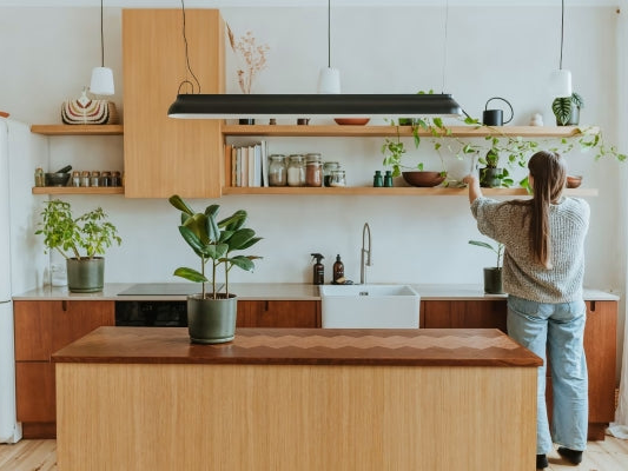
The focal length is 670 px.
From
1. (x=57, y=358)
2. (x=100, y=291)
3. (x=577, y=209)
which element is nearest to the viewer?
(x=57, y=358)

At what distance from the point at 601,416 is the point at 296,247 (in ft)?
7.07

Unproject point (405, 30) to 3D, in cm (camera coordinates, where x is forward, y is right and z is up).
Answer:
(451, 62, 138)

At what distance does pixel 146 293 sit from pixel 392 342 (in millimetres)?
1864

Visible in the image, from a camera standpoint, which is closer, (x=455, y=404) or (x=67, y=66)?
(x=455, y=404)

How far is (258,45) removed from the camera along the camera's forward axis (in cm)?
450

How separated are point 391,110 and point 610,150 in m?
2.40

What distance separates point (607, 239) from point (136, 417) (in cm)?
345

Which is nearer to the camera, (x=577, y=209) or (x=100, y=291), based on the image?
(x=577, y=209)

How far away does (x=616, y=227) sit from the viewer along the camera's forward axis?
15.0 ft

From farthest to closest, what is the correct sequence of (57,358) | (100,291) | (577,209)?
(100,291)
(577,209)
(57,358)

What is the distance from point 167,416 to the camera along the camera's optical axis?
2.45 meters

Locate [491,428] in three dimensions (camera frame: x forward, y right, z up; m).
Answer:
(2.46, 0.65, -0.70)

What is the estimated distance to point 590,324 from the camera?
4006 mm

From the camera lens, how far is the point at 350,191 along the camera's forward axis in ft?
13.8

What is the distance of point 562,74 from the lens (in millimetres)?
4037

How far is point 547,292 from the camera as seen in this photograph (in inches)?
135

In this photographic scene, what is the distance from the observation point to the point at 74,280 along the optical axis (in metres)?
4.11

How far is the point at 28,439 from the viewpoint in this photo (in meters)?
4.05

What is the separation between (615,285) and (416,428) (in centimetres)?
271

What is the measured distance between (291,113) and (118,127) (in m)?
1.87

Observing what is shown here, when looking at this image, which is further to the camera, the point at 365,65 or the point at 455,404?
the point at 365,65

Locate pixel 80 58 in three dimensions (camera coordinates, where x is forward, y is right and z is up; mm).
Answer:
(4498, -1571, 1194)
